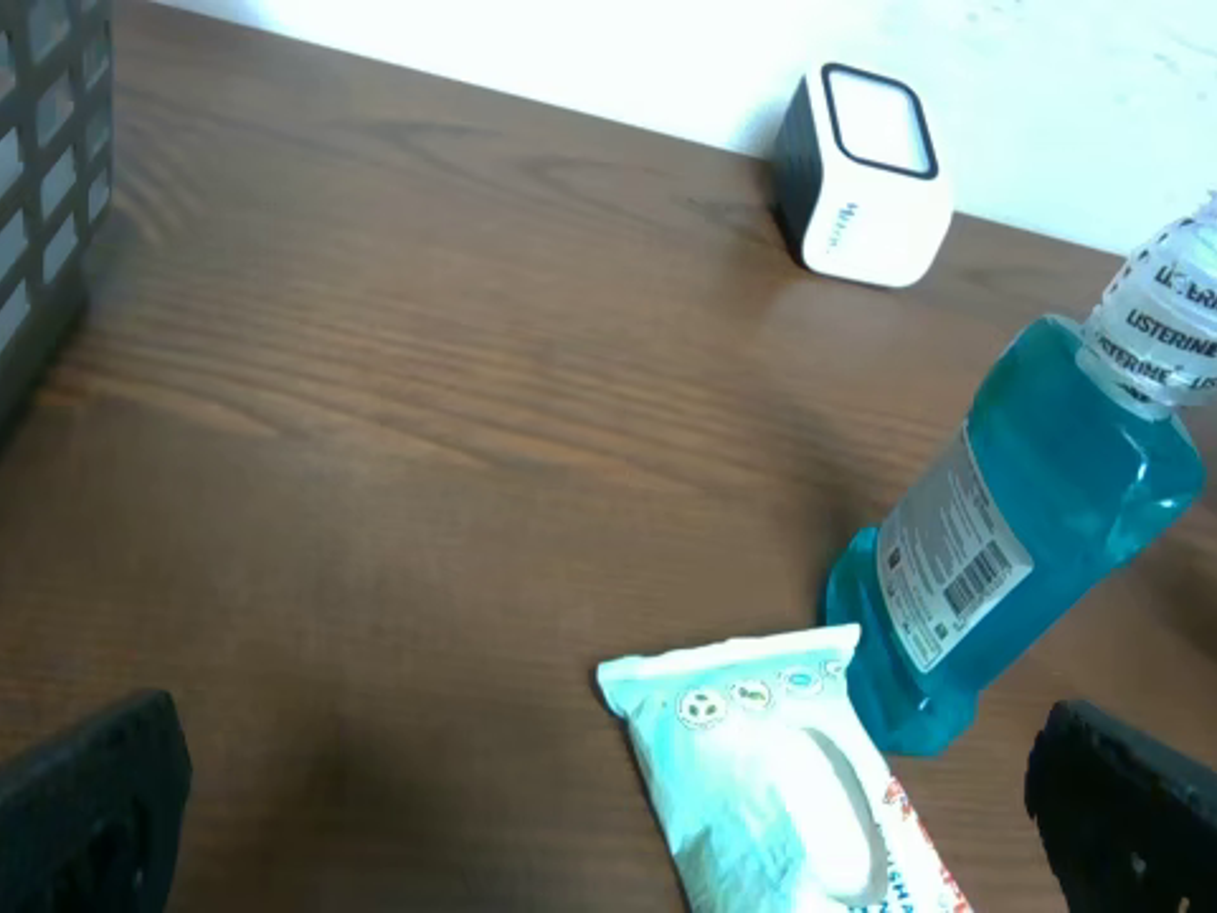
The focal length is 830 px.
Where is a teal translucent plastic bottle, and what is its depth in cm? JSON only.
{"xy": [1088, 470], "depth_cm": 20.6}
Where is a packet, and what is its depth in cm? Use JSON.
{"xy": [794, 835], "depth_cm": 20.4}
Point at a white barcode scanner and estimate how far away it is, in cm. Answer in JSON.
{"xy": [863, 181], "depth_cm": 45.5}
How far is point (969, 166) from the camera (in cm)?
61.4
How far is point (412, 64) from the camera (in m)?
0.526
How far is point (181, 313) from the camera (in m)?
0.313
